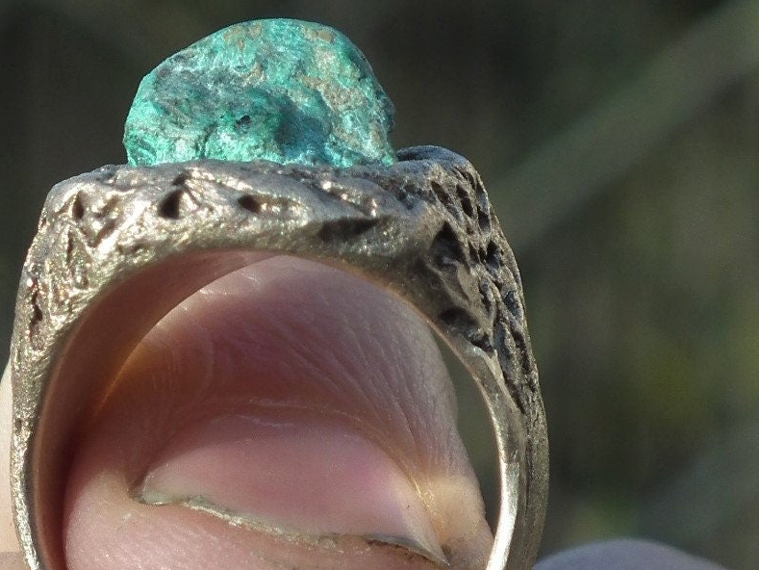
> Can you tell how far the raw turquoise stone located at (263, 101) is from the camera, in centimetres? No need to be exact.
9 cm
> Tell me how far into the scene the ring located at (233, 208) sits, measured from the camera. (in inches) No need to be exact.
3 in
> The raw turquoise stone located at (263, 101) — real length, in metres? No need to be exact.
0.01 m
